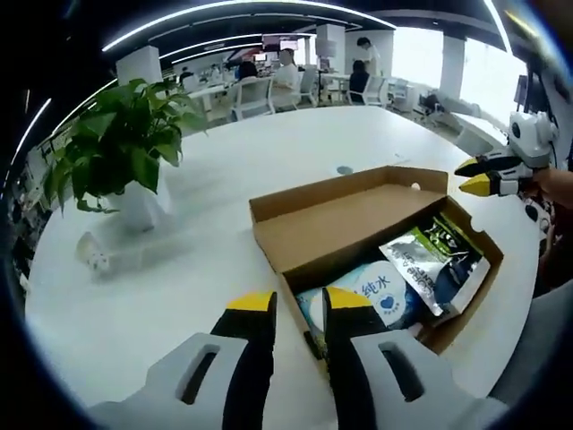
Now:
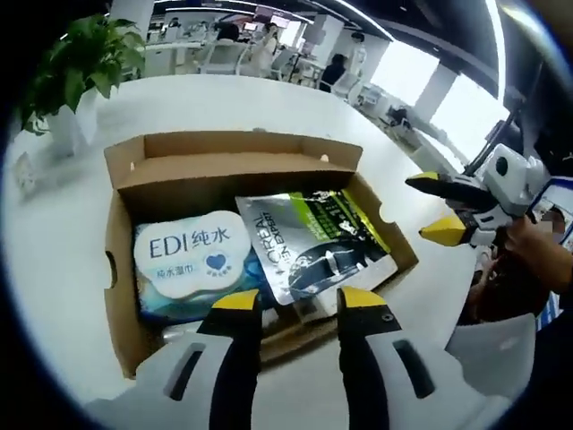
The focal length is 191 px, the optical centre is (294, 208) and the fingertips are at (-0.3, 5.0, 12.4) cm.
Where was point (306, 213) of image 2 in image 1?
[427, 243]
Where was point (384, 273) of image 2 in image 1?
[483, 272]
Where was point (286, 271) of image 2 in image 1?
[432, 292]
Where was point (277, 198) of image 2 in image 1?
[405, 237]
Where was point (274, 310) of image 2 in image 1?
[419, 323]
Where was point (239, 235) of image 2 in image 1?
[395, 277]
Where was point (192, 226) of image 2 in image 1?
[359, 281]
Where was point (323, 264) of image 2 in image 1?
[450, 279]
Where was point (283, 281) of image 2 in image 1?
[433, 300]
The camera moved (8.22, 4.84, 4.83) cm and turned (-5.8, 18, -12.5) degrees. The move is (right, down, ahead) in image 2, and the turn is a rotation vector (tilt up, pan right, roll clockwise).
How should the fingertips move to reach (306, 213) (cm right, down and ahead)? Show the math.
In image 1: (427, 243)
Lens distortion: too large to triangulate
Depth by eye ≈ 21.1 cm
Right of the camera = (x − centre x) × depth / focal length = (306 − 294) × 21.1 / 191 = 1.3 cm
Down from the camera = (y − centre y) × depth / focal length = (213 − 208) × 21.1 / 191 = 0.6 cm
Offset = (right, down, depth) − fingertips = (1.3, 0.6, 21.1) − (-0.3, 5.0, 12.4) = (1.6, -4.4, 8.7) cm
If I closed now, would that point be between the fingertips? no
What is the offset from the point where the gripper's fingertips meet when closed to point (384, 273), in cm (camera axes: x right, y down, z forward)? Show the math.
In image 1: (483, 272)
Lens distortion: too large to triangulate
Depth by eye ≈ 18.9 cm
Right of the camera ≈ 10.2 cm
Down from the camera ≈ 7.4 cm
Offset = (right, down, depth) − fingertips = (10.2, 7.4, 18.9) − (-0.3, 5.0, 12.4) = (10.5, 2.4, 6.5) cm
If I closed now, would that point be between the fingertips? no
